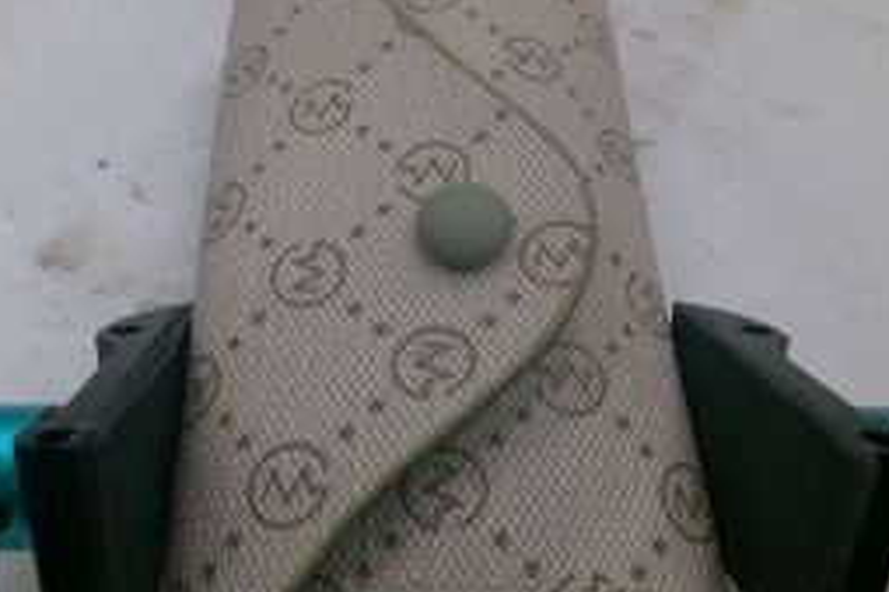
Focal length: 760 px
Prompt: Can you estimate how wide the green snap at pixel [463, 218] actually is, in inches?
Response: 0.4 in wide.

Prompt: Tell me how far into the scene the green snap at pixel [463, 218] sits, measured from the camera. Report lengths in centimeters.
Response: I'd say 8.3 cm.

